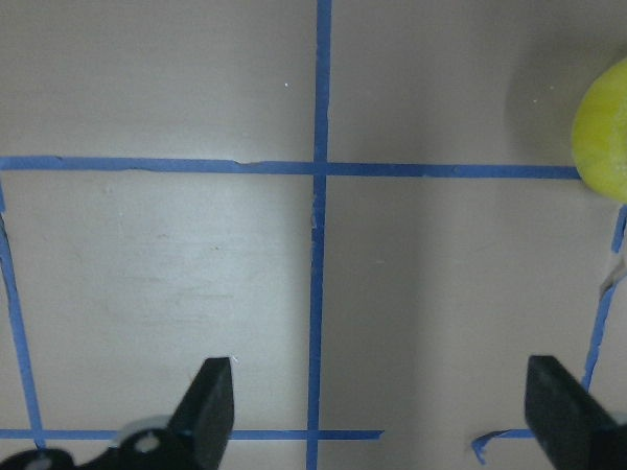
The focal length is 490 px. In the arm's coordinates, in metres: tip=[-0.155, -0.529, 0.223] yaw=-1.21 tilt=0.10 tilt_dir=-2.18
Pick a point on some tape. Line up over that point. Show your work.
Tape: pixel (611, 109)
Spot straight below the gripper: (347, 216)
Offset right in the image ~ 0.171 m
Offset up in the image ~ 0.076 m
Image right, in the arm's axes = (cos(yaw), sin(yaw)) = (cos(-1.21), sin(-1.21)) = (0.353, -0.936)
Image up, in the arm's axes = (-sin(yaw), cos(yaw)) = (0.936, 0.353)
Move = offset right * image right + offset up * image up = 0.171 * (0.353, -0.936) + 0.076 * (0.936, 0.353) = (0.131, -0.133) m
New position = tip + move = (-0.155, -0.529) + (0.131, -0.133) = (-0.024, -0.662) m
Distance to move = sqrt(0.131**2 + (-0.133)**2) = 0.187 m
Lined up before moving (within 0.02 m)? 0.187 >= 0.02, so no
